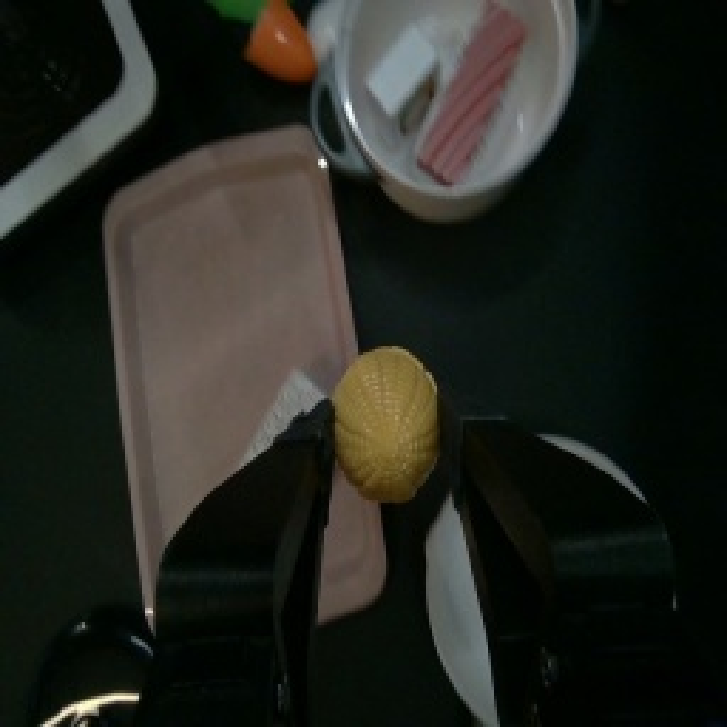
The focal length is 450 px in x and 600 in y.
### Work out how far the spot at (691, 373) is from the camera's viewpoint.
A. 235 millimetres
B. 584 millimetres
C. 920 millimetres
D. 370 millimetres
A

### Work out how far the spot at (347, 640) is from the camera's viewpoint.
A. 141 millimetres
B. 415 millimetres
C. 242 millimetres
C

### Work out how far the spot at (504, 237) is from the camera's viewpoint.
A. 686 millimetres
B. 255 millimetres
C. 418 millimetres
B

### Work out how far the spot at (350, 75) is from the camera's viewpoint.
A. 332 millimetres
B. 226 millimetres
B

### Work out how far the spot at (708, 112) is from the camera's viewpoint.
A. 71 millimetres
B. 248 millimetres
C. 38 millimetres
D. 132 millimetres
B

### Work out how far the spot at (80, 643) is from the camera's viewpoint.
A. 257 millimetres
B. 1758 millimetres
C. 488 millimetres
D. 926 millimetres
A

